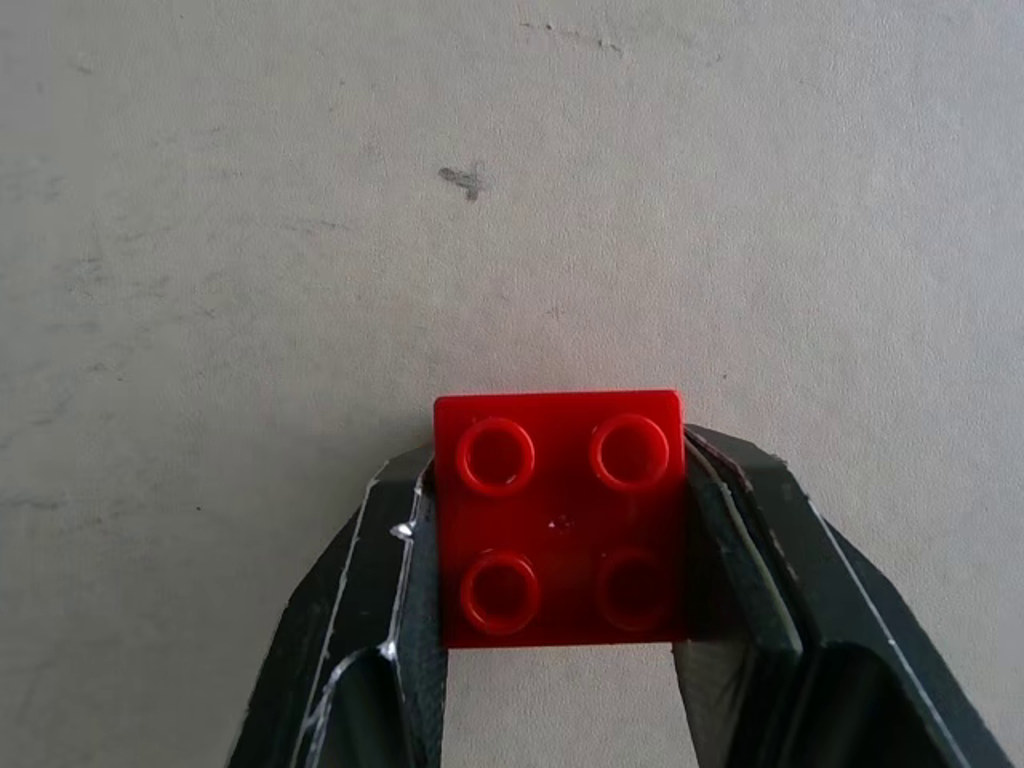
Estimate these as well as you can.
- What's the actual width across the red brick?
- About 3.0 centimetres.
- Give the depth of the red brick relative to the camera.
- Close to 7.8 centimetres.
